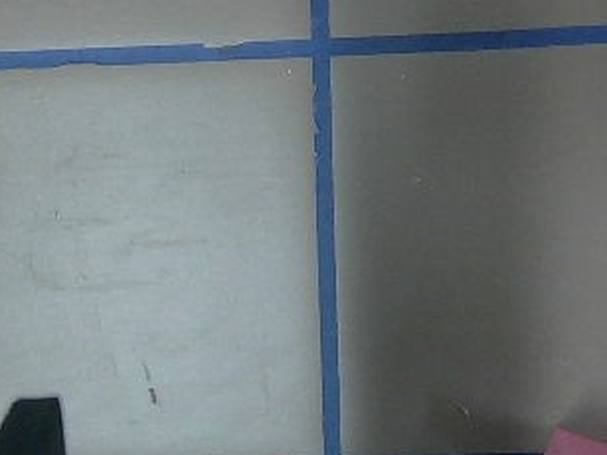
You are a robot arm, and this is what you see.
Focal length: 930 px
The spot at pixel 586,347 appears at a camera distance of 20.6 inches.
The distance between the lens and the spot at pixel 346,357 is 20.7 inches.
Between the spot at pixel 475,331 and the spot at pixel 550,141, the distance is 4.4 inches.
The depth of the spot at pixel 560,6 is 19.3 inches.
